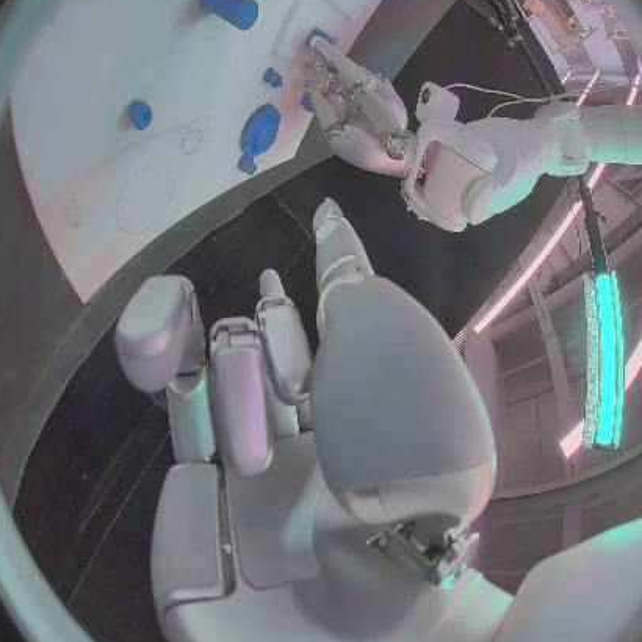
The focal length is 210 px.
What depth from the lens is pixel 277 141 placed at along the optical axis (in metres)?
0.288

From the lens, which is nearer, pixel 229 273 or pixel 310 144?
pixel 310 144

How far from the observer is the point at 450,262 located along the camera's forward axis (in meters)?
0.975

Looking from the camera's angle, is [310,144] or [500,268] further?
[500,268]

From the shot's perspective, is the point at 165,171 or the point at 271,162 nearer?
the point at 165,171

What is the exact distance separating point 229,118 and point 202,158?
0.045 metres

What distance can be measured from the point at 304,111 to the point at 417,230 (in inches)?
32.68

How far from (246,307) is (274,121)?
638 millimetres

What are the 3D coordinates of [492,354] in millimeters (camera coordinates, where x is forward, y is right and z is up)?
(2276, 2302, -402)

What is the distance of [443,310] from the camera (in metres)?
1.107

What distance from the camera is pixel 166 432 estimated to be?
56.7cm

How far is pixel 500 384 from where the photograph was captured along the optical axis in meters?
2.187

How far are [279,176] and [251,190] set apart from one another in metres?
0.088

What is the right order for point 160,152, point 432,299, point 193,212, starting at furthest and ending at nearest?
1. point 432,299
2. point 193,212
3. point 160,152

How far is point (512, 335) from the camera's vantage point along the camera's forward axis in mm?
2312

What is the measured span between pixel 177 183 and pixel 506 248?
4.551ft

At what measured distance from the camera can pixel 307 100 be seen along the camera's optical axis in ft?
0.801

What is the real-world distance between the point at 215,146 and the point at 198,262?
62.2 cm

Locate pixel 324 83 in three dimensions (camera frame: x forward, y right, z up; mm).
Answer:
(184, 1, 220)

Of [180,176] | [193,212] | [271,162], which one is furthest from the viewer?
[271,162]

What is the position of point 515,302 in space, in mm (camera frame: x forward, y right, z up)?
(2376, 2960, 173)

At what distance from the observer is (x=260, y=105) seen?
7.57 inches

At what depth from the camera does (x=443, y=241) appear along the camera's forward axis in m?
0.933
